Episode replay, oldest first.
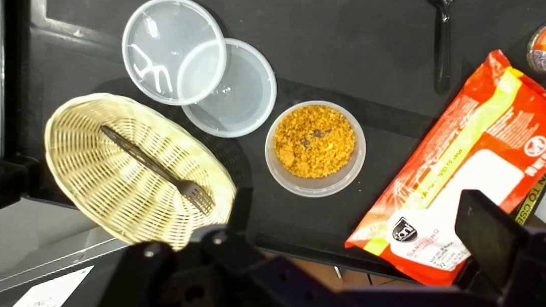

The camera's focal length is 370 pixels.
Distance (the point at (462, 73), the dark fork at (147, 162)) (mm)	403
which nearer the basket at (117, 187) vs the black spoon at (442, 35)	black spoon
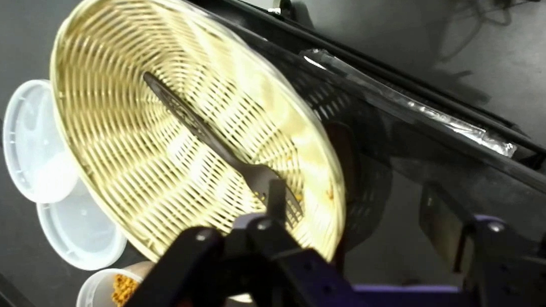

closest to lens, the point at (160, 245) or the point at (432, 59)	point at (160, 245)
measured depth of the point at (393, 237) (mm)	240
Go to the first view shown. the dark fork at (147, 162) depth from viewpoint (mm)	481
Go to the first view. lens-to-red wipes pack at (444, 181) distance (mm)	423
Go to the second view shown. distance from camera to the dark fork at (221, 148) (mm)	270
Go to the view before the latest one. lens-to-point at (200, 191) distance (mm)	497
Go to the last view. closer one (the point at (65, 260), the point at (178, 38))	point at (178, 38)
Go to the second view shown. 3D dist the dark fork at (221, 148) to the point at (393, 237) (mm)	135
